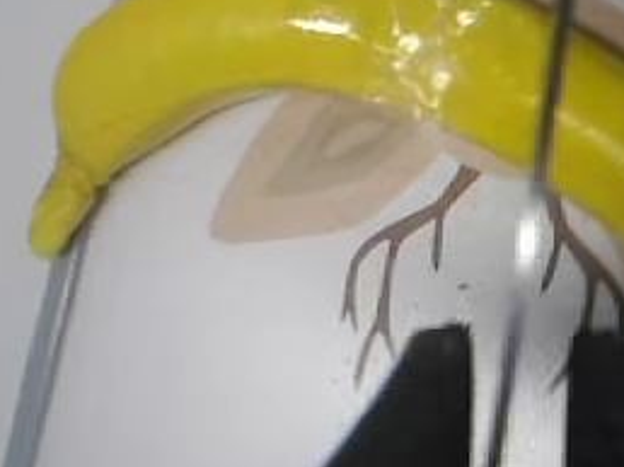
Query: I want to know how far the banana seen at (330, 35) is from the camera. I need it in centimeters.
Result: approx. 26cm
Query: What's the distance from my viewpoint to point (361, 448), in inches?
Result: approx. 4in
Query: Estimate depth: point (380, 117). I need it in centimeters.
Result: approx. 28cm
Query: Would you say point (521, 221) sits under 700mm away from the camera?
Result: yes
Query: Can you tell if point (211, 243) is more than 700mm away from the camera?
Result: no
